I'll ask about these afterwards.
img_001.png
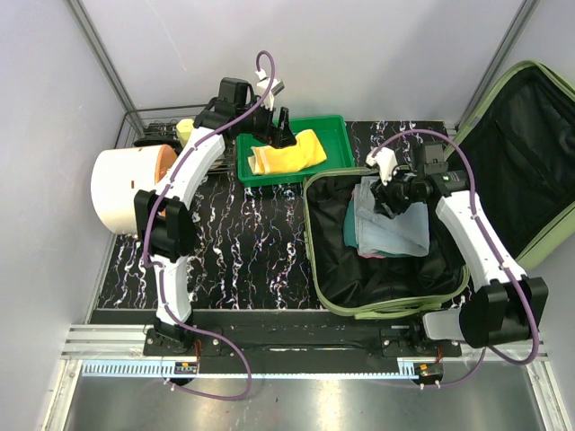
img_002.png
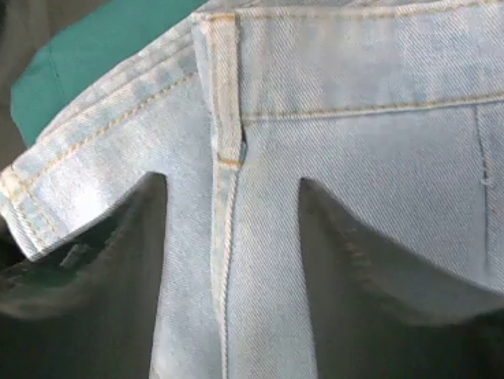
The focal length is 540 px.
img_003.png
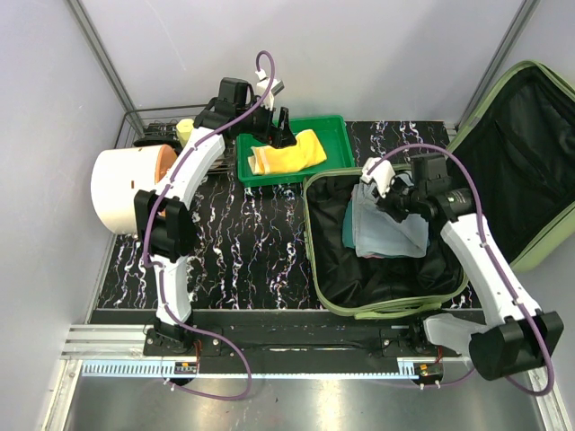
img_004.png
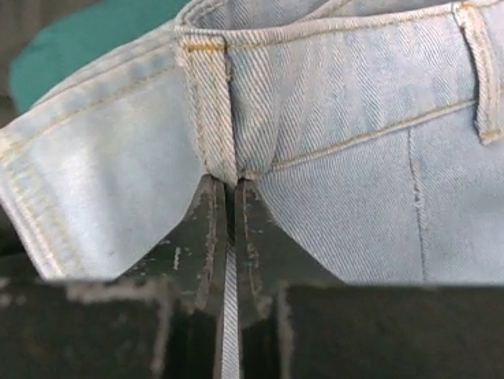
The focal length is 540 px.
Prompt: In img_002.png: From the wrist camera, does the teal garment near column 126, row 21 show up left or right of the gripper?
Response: The lateral correction needed for the teal garment near column 126, row 21 is to the left.

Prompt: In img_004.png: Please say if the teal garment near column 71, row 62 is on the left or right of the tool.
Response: Relative to the end effector, the teal garment near column 71, row 62 falls on the left.

